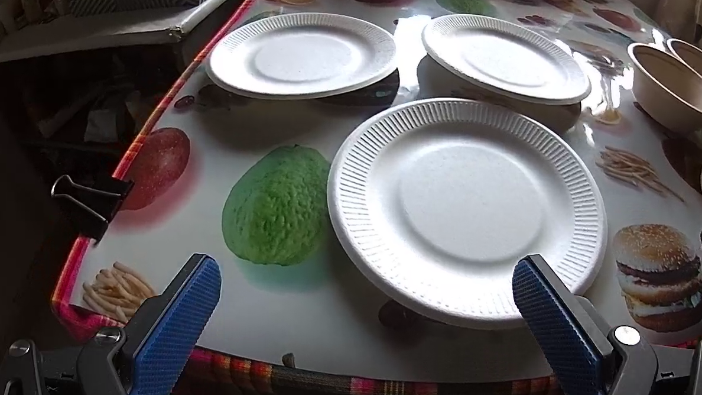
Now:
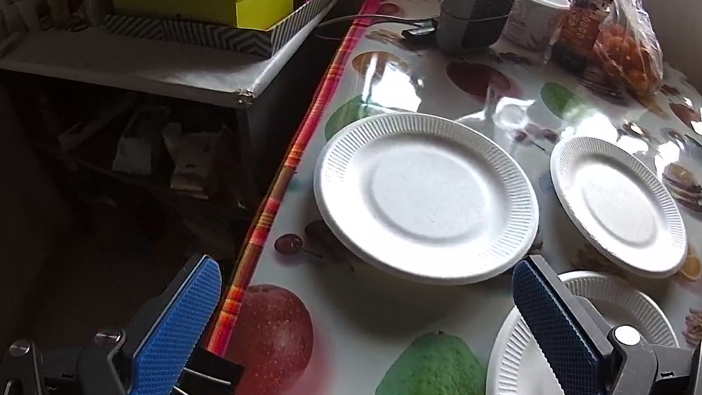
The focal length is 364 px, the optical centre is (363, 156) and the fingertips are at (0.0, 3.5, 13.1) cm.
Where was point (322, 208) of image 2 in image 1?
[208, 69]
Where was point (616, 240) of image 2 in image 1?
[498, 81]
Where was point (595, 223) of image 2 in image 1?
[471, 68]
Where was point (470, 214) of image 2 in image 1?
[336, 66]
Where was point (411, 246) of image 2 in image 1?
[279, 86]
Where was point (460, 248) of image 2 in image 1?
[321, 83]
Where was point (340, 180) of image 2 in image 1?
[228, 54]
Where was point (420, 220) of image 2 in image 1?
[289, 71]
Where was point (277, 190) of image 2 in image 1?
[184, 75]
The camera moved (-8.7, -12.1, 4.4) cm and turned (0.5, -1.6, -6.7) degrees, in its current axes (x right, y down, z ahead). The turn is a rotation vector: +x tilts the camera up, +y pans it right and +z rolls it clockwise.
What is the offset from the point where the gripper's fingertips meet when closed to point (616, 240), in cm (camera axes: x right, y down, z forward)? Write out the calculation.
Match in image 1: (498, 81)
Lens distortion: too large to triangulate
Estimated depth ~ 25.0 cm
Right of the camera ~ 21.6 cm
Down from the camera ~ 7.2 cm
Offset = (right, down, depth) - fingertips = (21.6, 7.2, 25.0) - (0.0, 3.5, 13.1) = (21.6, 3.7, 11.9) cm
Between the fingers? no
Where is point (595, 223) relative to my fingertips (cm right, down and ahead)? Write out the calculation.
Match in image 1: (471, 68)
Lens distortion: too large to triangulate
Estimated depth ~ 26.3 cm
Right of the camera ~ 19.9 cm
Down from the camera ~ 5.8 cm
Offset = (right, down, depth) - fingertips = (19.9, 5.8, 26.3) - (0.0, 3.5, 13.1) = (19.9, 2.3, 13.2) cm
Between the fingers? no
